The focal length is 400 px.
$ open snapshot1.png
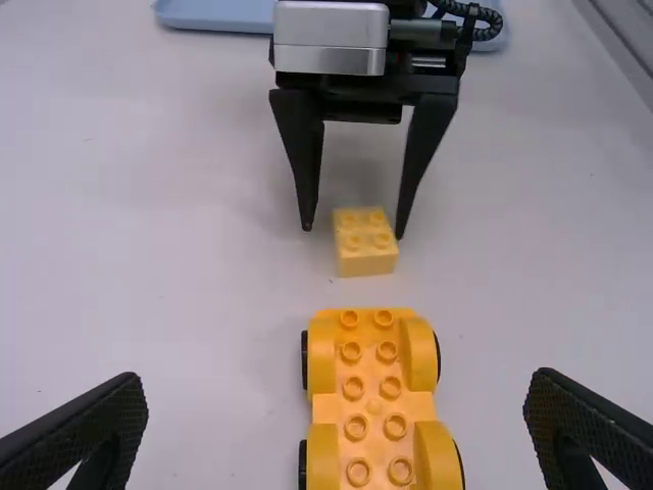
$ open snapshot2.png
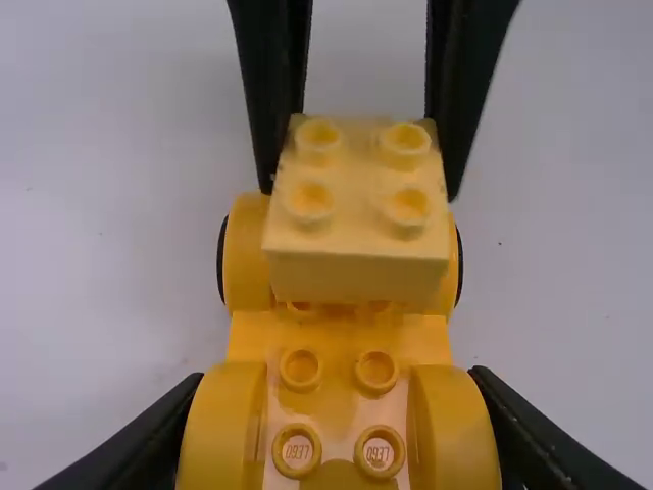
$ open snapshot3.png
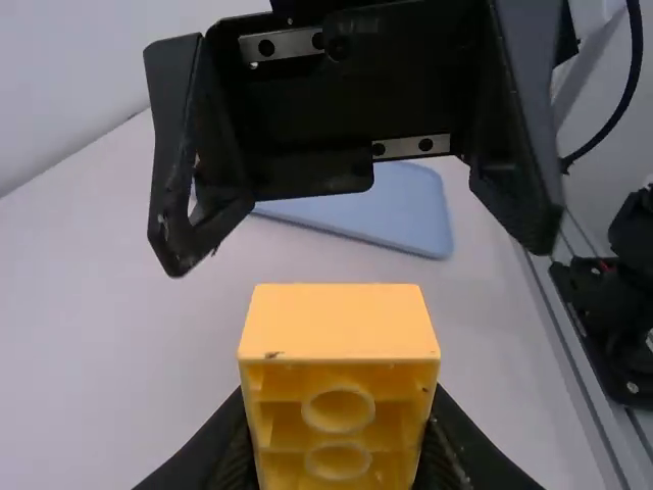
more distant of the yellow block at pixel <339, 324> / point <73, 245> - point <73, 245>
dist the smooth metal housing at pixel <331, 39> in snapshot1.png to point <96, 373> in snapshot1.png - 18.4 cm
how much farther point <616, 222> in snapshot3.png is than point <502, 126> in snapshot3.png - 26.5 cm
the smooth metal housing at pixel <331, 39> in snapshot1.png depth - 15.1 cm
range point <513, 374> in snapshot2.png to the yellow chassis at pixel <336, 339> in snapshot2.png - 5.4 cm
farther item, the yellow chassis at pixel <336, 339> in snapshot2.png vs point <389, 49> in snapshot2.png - point <389, 49> in snapshot2.png
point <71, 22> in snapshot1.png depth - 41.9 cm
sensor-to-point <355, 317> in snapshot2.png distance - 9.5 cm
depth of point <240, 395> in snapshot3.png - 7.7 cm
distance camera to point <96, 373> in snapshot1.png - 18.9 cm
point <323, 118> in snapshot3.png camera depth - 15.4 cm
